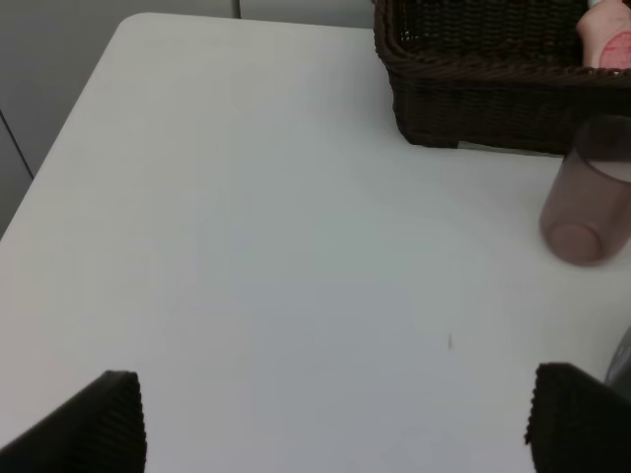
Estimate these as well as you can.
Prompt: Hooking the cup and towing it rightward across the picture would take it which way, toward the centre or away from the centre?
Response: away from the centre

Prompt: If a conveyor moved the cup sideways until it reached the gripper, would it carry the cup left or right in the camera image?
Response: left

